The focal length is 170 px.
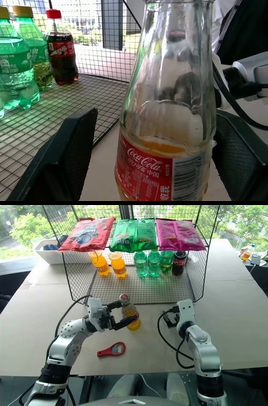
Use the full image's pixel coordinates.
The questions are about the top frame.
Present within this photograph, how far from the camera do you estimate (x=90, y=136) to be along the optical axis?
0.276 feet

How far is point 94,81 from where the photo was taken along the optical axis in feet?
1.371

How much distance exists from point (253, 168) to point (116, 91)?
1.079 feet

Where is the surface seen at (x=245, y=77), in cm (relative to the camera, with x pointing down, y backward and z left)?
(-3.2, -21.6, -14.7)

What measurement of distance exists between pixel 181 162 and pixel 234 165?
22mm

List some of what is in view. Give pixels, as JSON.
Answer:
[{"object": "glass bottle", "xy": [167, 104]}]

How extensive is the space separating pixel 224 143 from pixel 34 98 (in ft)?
1.061

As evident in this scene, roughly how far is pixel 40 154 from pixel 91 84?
13.94 inches

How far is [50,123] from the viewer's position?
263 mm

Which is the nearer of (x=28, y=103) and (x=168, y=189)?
(x=168, y=189)

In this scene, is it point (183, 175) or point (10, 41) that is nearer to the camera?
point (183, 175)

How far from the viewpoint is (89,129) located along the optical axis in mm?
84

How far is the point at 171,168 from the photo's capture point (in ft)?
0.226

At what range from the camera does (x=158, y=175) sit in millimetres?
71

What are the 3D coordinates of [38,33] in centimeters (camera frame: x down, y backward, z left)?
(-13.5, -32.3, 18.6)

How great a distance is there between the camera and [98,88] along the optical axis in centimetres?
38.2

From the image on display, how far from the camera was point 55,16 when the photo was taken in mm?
337
